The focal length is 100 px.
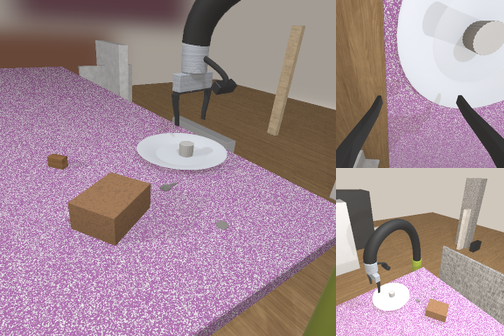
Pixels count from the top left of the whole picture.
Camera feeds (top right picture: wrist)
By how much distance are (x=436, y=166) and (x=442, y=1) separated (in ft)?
1.553

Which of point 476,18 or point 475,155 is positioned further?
point 475,155

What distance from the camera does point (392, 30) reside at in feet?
0.463

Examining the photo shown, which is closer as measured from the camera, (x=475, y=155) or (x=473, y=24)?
(x=473, y=24)

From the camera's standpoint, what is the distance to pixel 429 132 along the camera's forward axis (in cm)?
26.8

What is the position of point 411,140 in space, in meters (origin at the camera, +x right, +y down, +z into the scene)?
(-0.024, 0.158, 0.285)

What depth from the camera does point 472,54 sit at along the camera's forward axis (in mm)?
162

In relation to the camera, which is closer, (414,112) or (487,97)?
(487,97)

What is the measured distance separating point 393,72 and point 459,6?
0.130m

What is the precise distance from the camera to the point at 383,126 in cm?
146.3

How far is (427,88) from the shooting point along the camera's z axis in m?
0.177

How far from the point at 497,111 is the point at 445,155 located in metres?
0.212

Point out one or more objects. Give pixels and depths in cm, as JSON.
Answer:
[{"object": "cap", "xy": [485, 36], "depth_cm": 12.1}, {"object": "plate", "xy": [447, 55], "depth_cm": 16.1}]

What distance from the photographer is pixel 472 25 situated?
13.4cm

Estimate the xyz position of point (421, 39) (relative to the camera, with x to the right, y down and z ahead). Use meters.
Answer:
(0.002, -0.061, 0.141)

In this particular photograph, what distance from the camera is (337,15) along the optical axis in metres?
0.756

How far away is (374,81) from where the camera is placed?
107.3 cm

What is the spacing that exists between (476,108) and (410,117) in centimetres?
14.5
